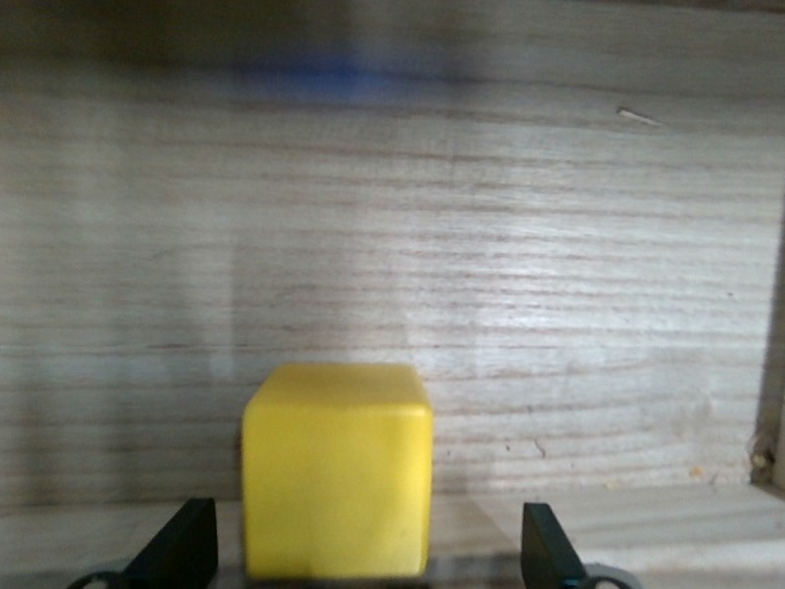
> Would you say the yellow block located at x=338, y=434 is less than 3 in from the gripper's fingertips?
Yes.
